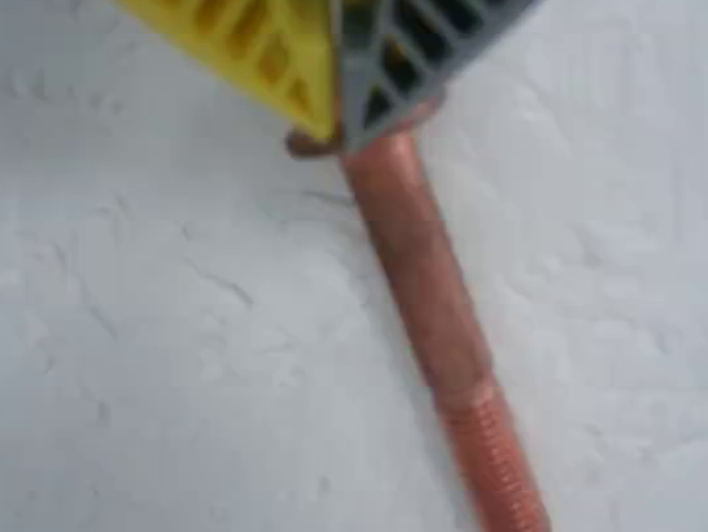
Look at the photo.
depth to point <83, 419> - 13.3 cm
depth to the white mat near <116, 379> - 13.2 cm
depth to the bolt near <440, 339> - 12.8 cm
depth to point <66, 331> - 12.9 cm
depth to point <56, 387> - 13.1 cm
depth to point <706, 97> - 13.1 cm
